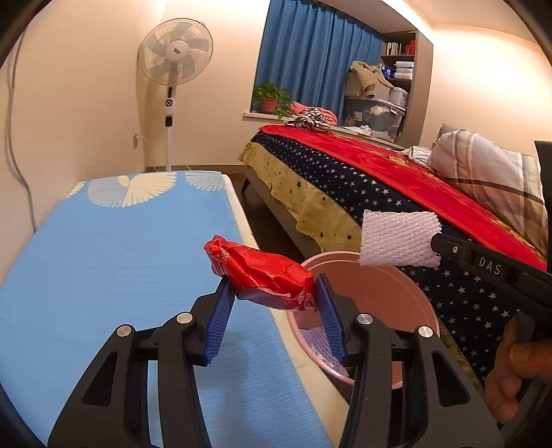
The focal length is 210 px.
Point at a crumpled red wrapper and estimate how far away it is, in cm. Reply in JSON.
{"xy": [262, 274], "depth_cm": 10.5}
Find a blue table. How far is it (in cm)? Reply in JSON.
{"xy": [104, 262], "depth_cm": 23.3}
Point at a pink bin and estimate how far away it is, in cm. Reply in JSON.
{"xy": [390, 289], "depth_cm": 33.9}
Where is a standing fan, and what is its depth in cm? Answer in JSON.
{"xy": [174, 59], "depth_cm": 78.7}
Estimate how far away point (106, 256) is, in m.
0.244
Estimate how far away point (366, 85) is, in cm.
178.2
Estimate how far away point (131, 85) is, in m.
0.748
